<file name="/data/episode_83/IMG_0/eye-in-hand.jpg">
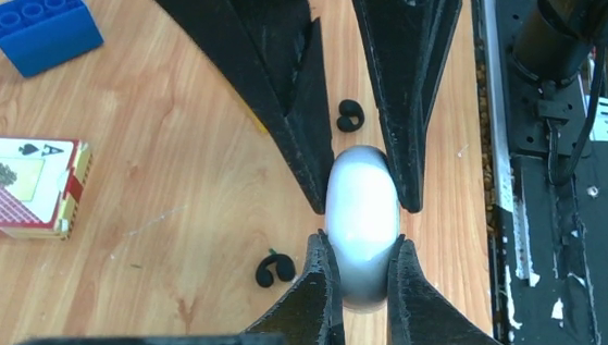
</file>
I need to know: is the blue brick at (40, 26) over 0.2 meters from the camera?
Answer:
Yes.
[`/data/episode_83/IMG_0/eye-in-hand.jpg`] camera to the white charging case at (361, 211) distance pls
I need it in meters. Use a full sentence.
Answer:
The white charging case at (361, 211) sits 0.137 meters from the camera.
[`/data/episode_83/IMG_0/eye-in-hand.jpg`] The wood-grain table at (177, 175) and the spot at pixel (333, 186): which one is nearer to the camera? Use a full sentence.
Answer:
From the camera's viewpoint, the closer of the wood-grain table at (177, 175) and the spot at pixel (333, 186) is the spot at pixel (333, 186).
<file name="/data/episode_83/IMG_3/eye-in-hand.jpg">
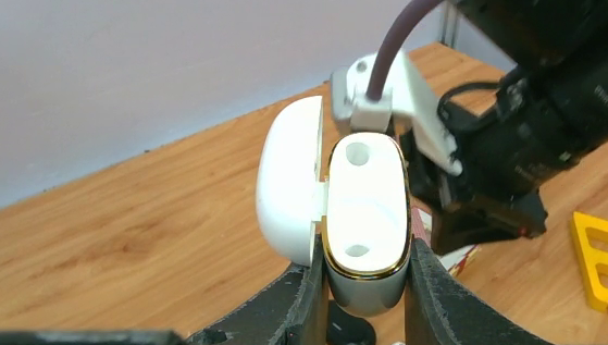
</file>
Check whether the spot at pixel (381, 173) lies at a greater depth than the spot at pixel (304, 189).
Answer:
Yes.
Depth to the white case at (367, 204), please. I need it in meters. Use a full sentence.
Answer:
Looking through the camera, the white case at (367, 204) is about 0.124 meters away.
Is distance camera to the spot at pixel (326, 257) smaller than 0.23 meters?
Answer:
Yes.
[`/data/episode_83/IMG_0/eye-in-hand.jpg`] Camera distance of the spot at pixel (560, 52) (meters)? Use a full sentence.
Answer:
From the look of it, the spot at pixel (560, 52) is 0.361 meters from the camera.
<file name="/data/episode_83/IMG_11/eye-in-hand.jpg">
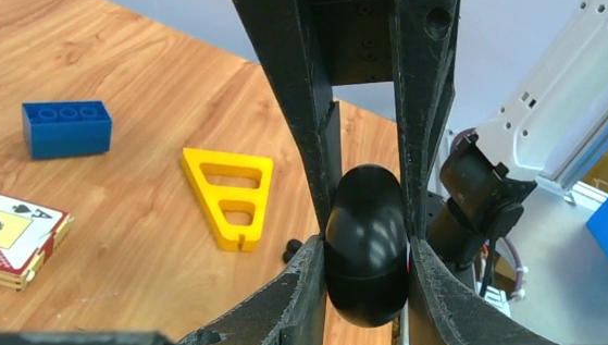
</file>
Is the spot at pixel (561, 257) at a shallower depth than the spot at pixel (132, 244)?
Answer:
No.
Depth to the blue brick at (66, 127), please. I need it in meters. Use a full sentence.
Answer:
Looking through the camera, the blue brick at (66, 127) is about 0.454 meters away.
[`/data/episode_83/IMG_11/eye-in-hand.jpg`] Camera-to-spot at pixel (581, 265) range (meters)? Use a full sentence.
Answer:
The spot at pixel (581, 265) lies at roughly 0.615 meters from the camera.
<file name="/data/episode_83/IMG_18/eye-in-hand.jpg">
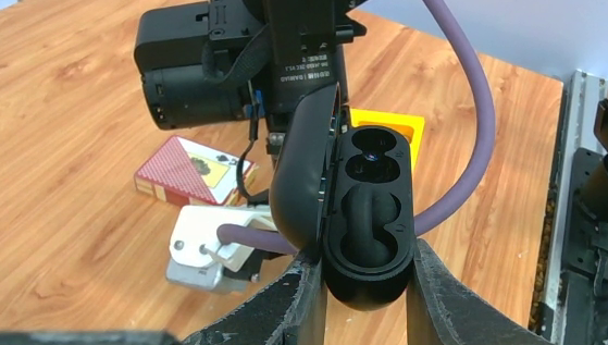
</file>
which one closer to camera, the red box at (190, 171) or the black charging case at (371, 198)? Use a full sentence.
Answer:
When the red box at (190, 171) and the black charging case at (371, 198) are compared by distance to the camera, the closer is the black charging case.
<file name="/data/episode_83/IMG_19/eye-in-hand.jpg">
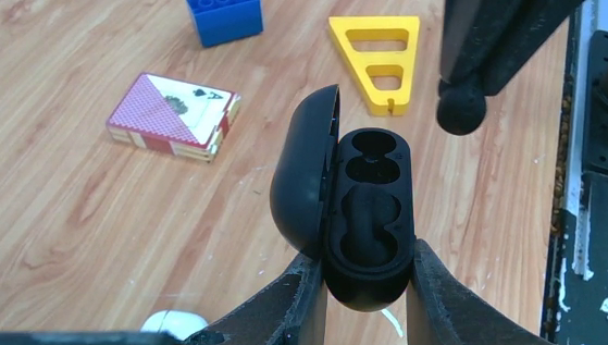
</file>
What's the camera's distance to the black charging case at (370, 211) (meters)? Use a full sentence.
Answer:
In this image, the depth of the black charging case at (370, 211) is roughly 0.123 meters.
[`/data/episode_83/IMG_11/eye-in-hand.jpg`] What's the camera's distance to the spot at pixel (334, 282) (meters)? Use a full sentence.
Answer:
The camera is separated from the spot at pixel (334, 282) by 0.128 meters.
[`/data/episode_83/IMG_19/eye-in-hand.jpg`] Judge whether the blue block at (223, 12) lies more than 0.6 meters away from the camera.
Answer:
No.
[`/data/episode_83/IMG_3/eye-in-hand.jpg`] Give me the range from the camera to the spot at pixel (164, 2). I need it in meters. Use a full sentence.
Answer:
The depth at the spot at pixel (164, 2) is 0.618 meters.
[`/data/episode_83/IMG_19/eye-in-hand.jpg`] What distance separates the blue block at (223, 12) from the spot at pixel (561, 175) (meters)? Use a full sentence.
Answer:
The blue block at (223, 12) and the spot at pixel (561, 175) are 0.353 meters apart.
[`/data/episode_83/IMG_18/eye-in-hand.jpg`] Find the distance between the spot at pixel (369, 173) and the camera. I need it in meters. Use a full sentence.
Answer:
The camera is separated from the spot at pixel (369, 173) by 0.143 meters.
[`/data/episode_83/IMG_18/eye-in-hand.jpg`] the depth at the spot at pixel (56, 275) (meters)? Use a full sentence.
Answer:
The camera sees the spot at pixel (56, 275) at a depth of 0.398 meters.
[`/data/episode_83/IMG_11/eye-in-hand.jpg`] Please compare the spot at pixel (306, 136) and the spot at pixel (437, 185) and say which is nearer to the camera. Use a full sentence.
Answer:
Of the spot at pixel (306, 136) and the spot at pixel (437, 185), the shallower in depth is the spot at pixel (306, 136).
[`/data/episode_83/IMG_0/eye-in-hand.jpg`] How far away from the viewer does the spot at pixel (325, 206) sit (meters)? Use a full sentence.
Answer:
The z-distance from the camera to the spot at pixel (325, 206) is 0.163 meters.
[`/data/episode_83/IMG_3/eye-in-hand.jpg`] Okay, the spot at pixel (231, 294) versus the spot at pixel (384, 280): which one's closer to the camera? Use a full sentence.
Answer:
Between the spot at pixel (231, 294) and the spot at pixel (384, 280), the one more in the foreground is the spot at pixel (384, 280).
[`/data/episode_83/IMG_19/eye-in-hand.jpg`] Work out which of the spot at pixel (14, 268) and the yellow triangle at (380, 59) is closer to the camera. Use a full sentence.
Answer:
Of the spot at pixel (14, 268) and the yellow triangle at (380, 59), the camera is closer to the spot at pixel (14, 268).
